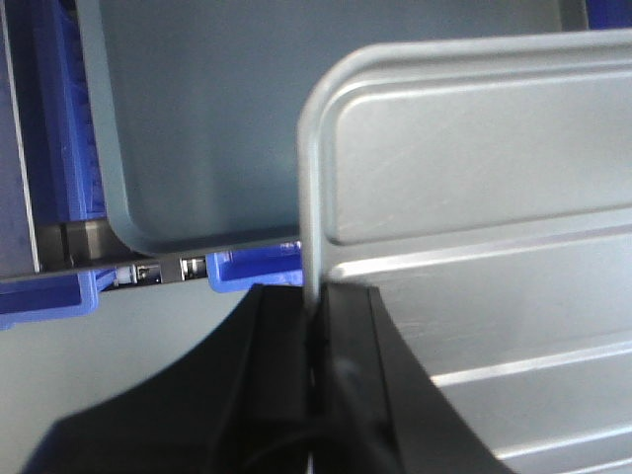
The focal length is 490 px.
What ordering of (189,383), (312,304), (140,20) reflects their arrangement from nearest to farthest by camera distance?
1. (189,383)
2. (312,304)
3. (140,20)

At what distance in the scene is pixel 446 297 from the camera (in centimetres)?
14.4

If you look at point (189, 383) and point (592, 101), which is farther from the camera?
point (592, 101)

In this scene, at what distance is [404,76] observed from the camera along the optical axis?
0.402ft

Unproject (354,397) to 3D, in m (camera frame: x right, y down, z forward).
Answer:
(0.007, 0.027, 0.072)

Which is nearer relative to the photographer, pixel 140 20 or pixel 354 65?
pixel 354 65

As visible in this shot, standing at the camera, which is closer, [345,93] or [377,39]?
[345,93]

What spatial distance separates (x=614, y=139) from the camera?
14.3 cm

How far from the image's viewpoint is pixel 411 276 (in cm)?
13.8

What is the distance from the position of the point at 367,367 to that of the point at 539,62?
0.10 meters

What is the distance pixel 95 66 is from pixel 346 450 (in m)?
0.29

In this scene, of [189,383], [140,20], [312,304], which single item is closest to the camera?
[189,383]

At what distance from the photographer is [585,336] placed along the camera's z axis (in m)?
0.16

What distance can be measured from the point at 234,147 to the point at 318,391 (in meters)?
0.25

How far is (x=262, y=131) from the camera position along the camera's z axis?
32.2 centimetres

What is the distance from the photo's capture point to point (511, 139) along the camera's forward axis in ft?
0.45

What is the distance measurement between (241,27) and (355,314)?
10.66 inches

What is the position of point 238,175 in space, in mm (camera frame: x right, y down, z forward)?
(-43, -26, 317)

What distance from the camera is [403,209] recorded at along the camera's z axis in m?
0.13

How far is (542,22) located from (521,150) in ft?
0.89

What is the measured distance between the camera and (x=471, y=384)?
15.7 cm

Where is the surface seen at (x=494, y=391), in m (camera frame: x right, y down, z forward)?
(0.062, 0.057, 0.159)
